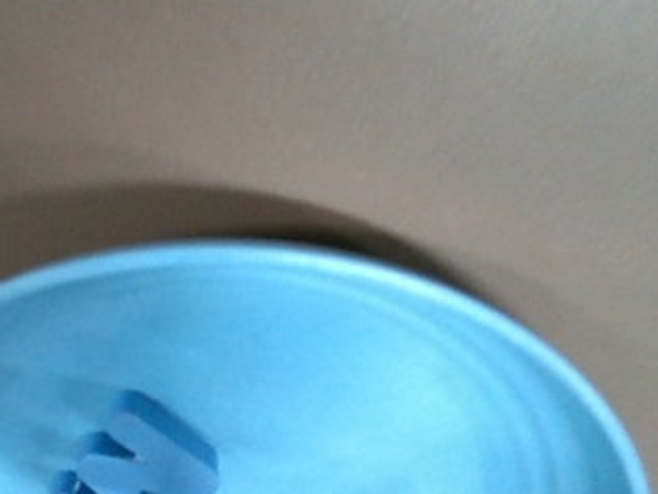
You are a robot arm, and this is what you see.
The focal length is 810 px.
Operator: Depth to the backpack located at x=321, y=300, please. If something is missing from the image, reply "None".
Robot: None
